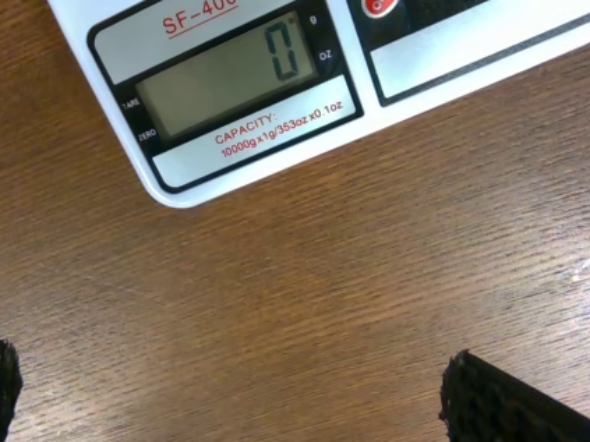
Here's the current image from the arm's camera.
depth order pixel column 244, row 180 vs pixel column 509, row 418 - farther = pixel column 244, row 180
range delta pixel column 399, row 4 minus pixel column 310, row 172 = -1.1 inches
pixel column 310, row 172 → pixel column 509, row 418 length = 3.9 inches
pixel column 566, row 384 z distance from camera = 7.4 inches
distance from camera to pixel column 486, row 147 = 6.4 inches
